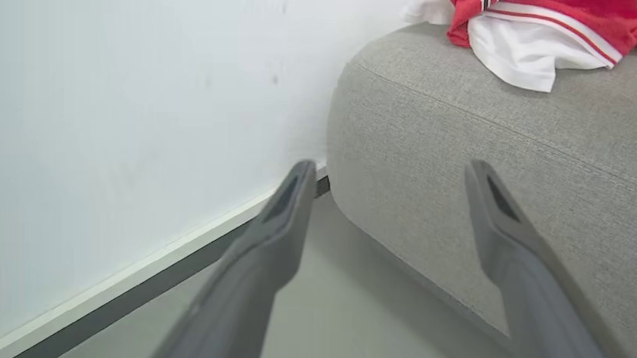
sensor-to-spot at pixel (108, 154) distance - 18.4 inches.
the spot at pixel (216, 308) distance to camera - 2.8 inches.
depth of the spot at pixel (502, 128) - 12.3 inches.
